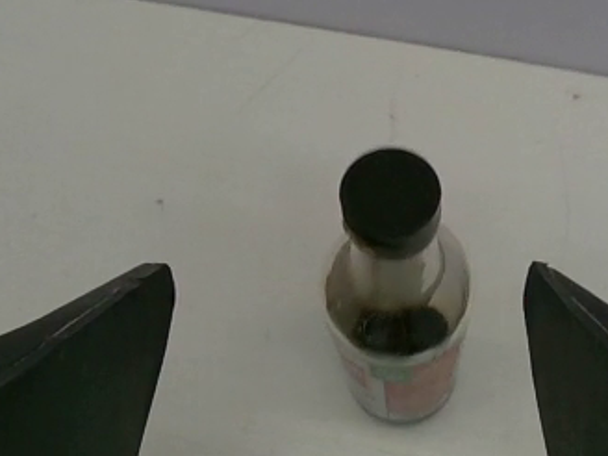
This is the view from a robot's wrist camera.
Input: What direction, left or right, puts the gripper in line with the bottle at pixel x=395, y=314?
Output: right
Input: remaining fingertip advance to the bottle at pixel x=395, y=314?
Output: 2.4 in
